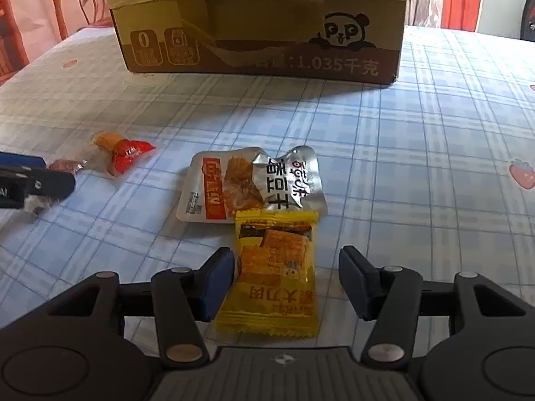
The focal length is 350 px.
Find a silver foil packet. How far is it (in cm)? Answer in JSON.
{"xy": [224, 182], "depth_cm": 20.5}
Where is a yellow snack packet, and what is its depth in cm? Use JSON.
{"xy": [270, 298], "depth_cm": 12.7}
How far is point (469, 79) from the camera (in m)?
0.299
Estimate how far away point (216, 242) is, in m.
0.182
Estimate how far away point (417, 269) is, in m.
0.158
